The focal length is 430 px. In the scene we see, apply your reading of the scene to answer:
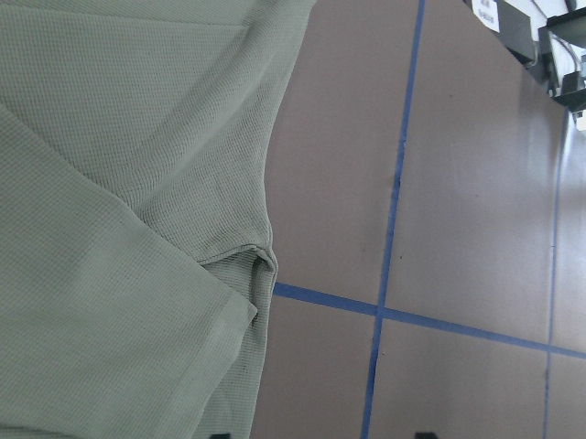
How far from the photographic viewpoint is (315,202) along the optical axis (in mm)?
359

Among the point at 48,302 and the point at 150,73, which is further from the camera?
the point at 150,73

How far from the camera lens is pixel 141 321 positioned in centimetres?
25.6

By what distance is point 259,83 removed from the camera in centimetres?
31.8

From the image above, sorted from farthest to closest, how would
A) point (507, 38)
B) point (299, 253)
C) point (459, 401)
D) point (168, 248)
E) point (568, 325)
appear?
point (568, 325) → point (507, 38) → point (459, 401) → point (299, 253) → point (168, 248)

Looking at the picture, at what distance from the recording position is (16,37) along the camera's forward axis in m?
0.228

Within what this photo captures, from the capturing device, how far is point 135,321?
0.254m

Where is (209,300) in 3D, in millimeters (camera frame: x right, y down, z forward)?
(-56, 52, 284)

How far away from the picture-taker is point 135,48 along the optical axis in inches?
10.55

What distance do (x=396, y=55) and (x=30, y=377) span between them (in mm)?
419

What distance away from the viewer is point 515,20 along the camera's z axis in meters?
0.642

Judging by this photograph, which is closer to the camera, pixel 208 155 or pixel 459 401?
pixel 208 155

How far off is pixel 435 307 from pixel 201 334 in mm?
278

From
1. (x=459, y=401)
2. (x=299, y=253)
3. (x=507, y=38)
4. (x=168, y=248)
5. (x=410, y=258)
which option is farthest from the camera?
(x=507, y=38)

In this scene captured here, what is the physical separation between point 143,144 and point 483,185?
437 millimetres

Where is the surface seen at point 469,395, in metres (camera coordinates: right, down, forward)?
(0.203, 0.200, 0.490)

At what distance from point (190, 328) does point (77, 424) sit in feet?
0.261

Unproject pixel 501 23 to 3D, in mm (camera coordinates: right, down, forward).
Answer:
(299, -286, 610)

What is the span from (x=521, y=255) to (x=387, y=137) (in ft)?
1.024

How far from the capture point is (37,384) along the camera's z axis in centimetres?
22.0

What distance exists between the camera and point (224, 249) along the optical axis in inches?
11.32

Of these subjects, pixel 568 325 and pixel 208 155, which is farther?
pixel 568 325

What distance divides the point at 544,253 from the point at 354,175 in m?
0.423
